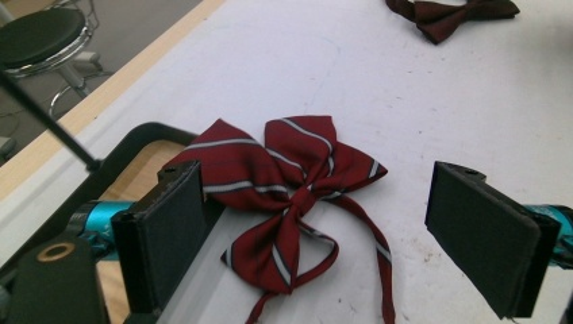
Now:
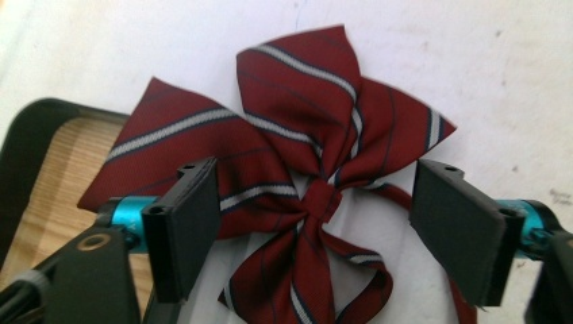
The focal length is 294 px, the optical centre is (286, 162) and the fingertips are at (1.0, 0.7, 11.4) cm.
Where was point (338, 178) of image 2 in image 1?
[313, 187]
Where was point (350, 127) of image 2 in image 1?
[326, 163]
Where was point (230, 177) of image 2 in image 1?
[249, 172]
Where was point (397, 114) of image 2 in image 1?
[354, 160]
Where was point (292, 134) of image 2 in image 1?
[290, 162]
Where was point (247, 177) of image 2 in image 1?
[259, 178]
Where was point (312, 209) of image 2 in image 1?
[295, 201]
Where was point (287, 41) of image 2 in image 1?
[297, 118]
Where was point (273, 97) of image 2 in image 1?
[283, 142]
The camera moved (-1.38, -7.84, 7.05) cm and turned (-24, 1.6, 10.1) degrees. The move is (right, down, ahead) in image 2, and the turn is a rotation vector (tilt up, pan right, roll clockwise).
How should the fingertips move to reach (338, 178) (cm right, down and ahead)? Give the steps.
Same point in image 1: (313, 187)
Lens distortion: small
Corrected for the turn = (313, 187) rotated by (24, -1.6, -10.1) degrees = (299, 56)
Parallax in y = 56 − 178 = -122 px
Pixels from centre = 56 − 162 = -106 px
Depth = (focal length × move down − pixels from centre × move ahead) ÷ parallax = (294 × (-7.84) − (-106) × 7.05) ÷ (-122) = (-2304.96 − (-747.3)) ÷ (-122) = -1557.66 ÷ (-122) = 12.8 cm
Right of the camera = (x − centre x) × depth ÷ focal length = (338 − 286) × 12.8 ÷ 294 = 2.3 cm
Down from the camera = (y − centre y) × depth ÷ focal length = (178 − 162) × 12.8 ÷ 294 = 0.7 cm
From the fingertips = (right, down, depth) − fingertips = (2.3, 0.7, 12.8) − (1.0, 0.7, 11.4) = (1.3, 0.0, 1.4) cm
Is that point where the fingertips would close? maybe
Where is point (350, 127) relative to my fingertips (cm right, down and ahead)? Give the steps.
Same point in image 1: (326, 163)
Lens distortion: small
Corrected for the turn = (326, 163) rotated by (24, -1.6, -10.1) degrees = (309, 26)
Parallax in y = 26 − 127 = -101 px
Pixels from centre = 26 − 162 = -136 px
Depth = (focal length × move down − pixels from centre × move ahead) ÷ parallax = (294 × (-7.84) − (-136) × 7.05) ÷ (-101) = (-2304.96 − (-958.8)) ÷ (-101) = -1346.16 ÷ (-101) = 13.3 cm
Right of the camera = (x − centre x) × depth ÷ focal length = (350 − 286) × 13.3 ÷ 294 = 2.9 cm
Down from the camera = (y − centre y) × depth ÷ focal length = (127 − 162) × 13.3 ÷ 294 = -1.6 cm
From the fingertips = (right, down, depth) − fingertips = (2.9, -1.6, 13.3) − (1.0, 0.7, 11.4) = (1.9, -2.3, 1.9) cm
Is that point where the fingertips would close? no
